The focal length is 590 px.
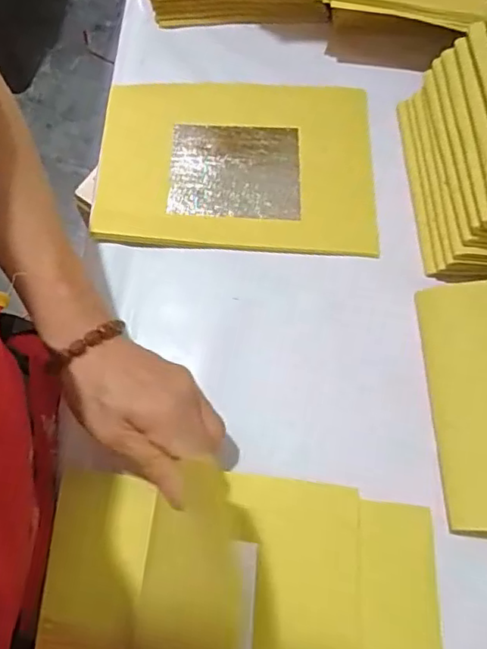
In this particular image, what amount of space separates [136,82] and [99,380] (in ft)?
1.050

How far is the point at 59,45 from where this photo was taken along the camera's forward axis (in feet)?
5.491

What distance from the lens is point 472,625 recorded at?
41.0 cm

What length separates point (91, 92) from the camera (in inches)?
66.09

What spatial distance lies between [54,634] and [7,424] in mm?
157

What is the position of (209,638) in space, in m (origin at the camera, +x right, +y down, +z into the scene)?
(-0.021, 0.156, 0.327)

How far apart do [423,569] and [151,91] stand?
0.415 meters

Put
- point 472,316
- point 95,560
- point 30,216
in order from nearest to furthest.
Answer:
point 30,216, point 95,560, point 472,316

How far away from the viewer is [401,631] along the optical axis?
0.394m

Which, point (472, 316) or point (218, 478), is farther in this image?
point (472, 316)

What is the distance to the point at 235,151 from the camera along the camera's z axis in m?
0.497

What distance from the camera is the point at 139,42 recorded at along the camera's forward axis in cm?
52.5

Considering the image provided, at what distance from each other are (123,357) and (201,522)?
0.099m

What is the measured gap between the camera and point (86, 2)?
171.5 centimetres

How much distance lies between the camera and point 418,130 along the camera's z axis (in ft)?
1.613

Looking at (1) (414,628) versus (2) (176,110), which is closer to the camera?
(1) (414,628)

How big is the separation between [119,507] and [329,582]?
0.440 ft

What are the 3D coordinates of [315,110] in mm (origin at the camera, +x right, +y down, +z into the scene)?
(60, -186, 507)

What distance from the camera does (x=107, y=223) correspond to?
0.452m

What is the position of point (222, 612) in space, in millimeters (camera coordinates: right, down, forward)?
(-15, 145, 331)

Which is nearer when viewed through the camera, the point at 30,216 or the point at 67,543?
the point at 30,216

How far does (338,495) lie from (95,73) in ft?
5.292

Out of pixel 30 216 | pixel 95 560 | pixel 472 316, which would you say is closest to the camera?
pixel 30 216
